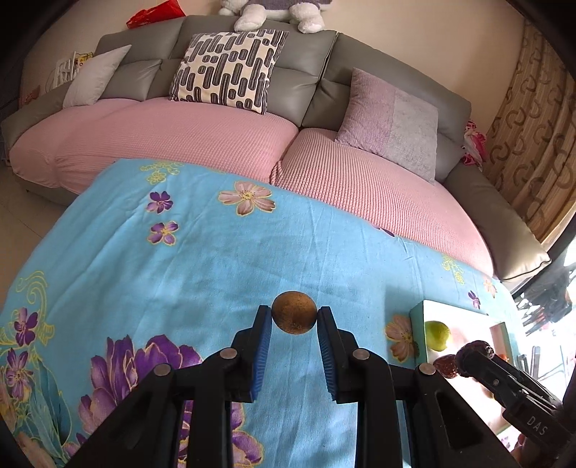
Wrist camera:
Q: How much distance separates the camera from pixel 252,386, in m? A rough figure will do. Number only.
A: 0.06
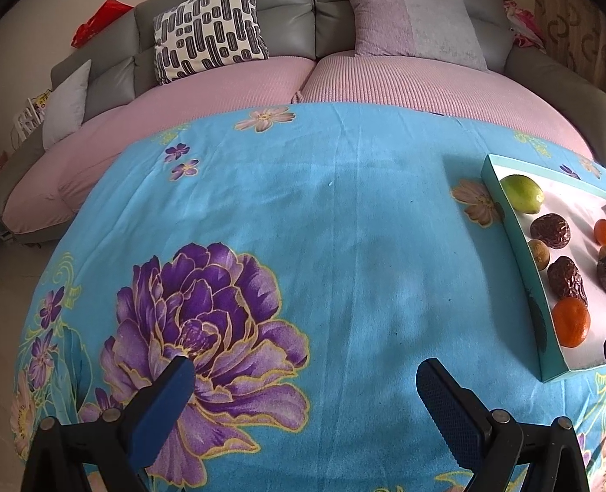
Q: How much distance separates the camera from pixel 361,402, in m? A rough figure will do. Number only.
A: 0.13
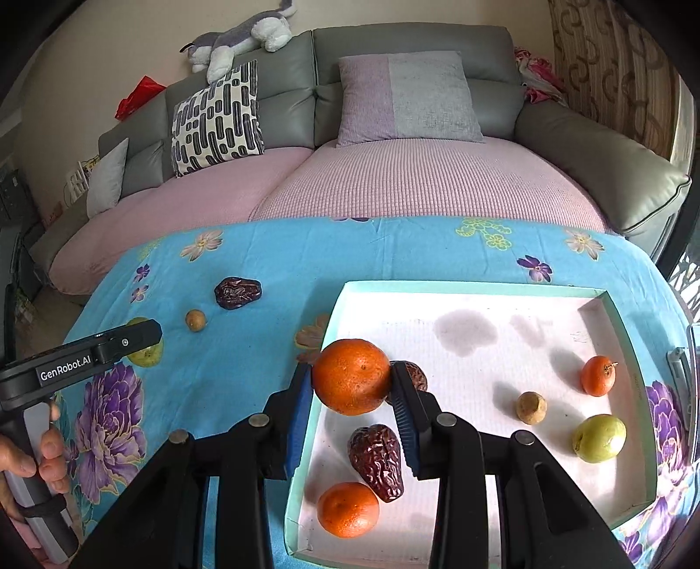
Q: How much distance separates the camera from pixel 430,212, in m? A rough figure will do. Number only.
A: 0.39
